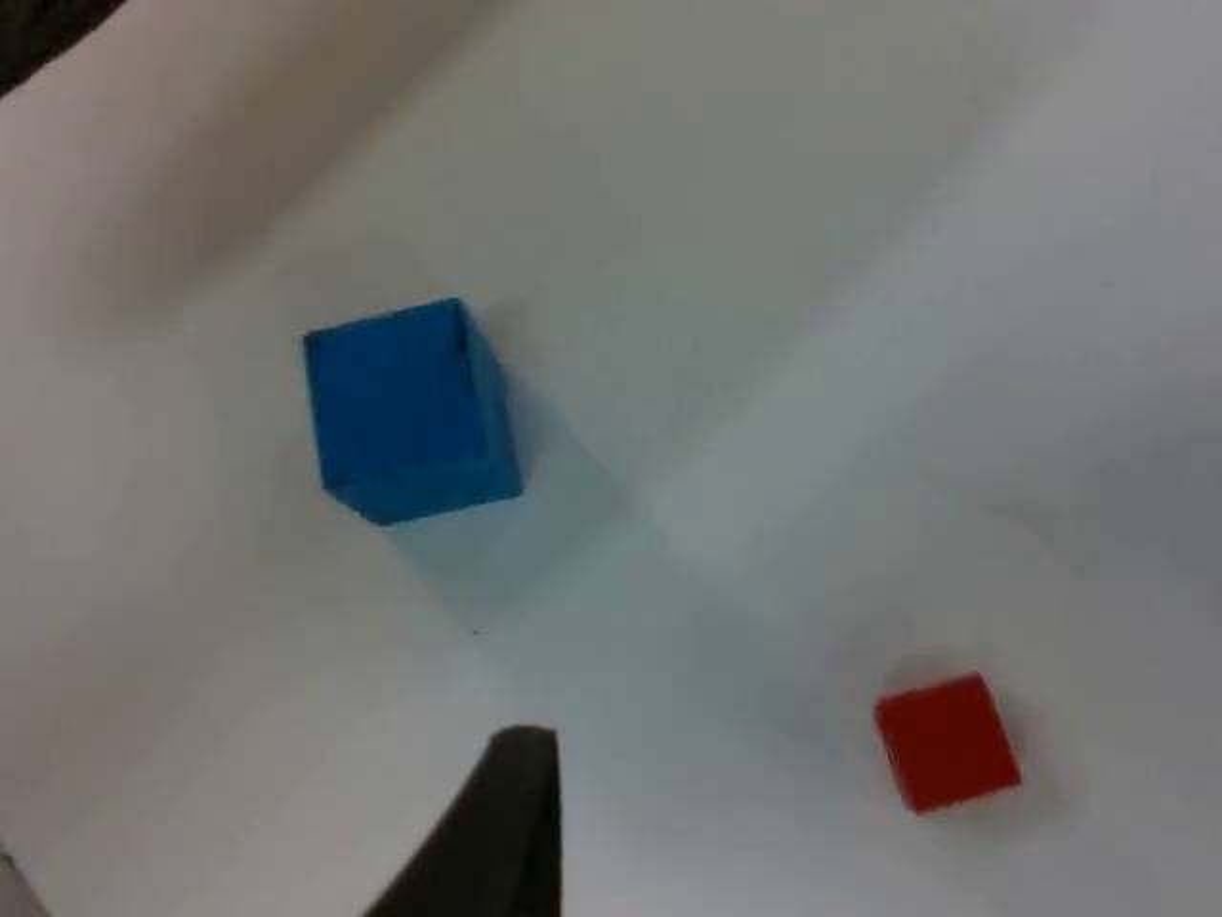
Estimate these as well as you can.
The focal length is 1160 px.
(1) Which side of the red block @ <946, 740>, right or left in the camera view, faces away from the big blue block @ <407, 409>? Answer in JSON.
Solution: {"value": "right"}
(2) If the big blue block @ <407, 409> should be pushed toward the red block @ <946, 740>, do the fingers go on its left or right side in the camera image? Answer in JSON.
Solution: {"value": "left"}
